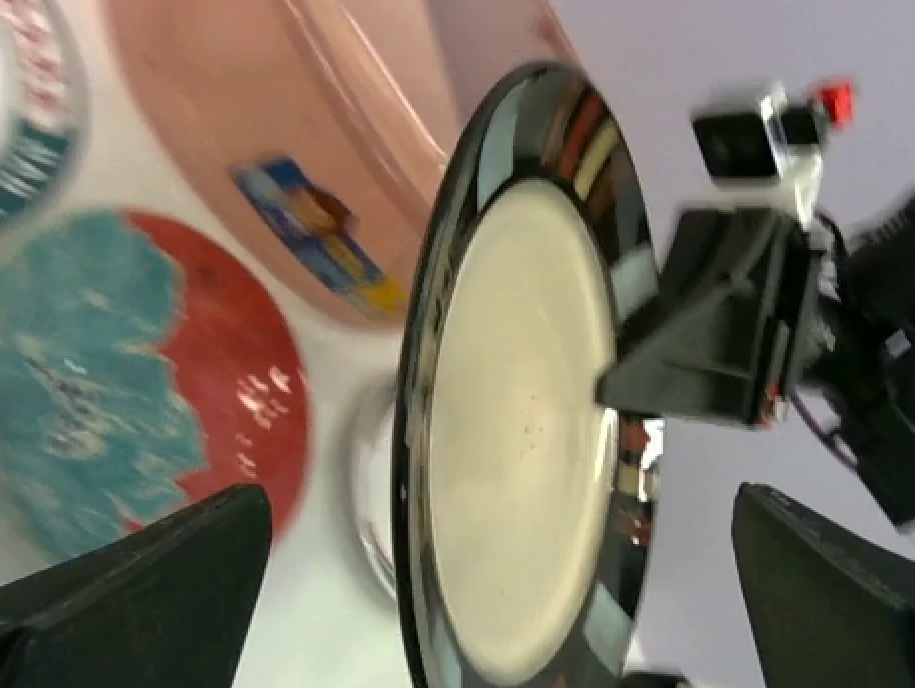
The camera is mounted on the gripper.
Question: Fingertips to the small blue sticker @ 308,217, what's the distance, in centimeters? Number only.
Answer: 36.5

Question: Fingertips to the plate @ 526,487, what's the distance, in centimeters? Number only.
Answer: 12.9

